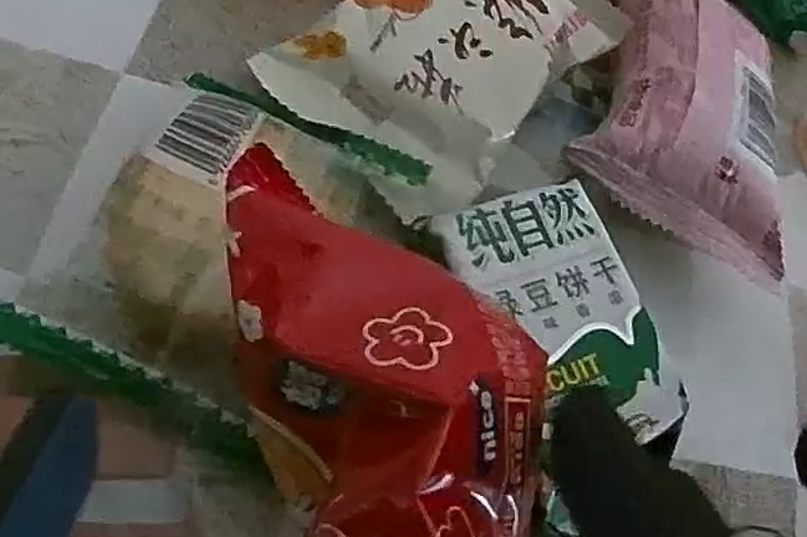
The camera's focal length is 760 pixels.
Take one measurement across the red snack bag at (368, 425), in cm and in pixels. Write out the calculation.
Real span ≈ 4.8 cm
Edge pixels: (265, 460), (544, 366)
Apparent span = sqrt((544 - 265)^2 + (460 - 366)^2) = 294 px
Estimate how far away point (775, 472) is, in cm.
16.4
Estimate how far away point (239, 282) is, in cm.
11.3
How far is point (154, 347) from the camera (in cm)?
15.0
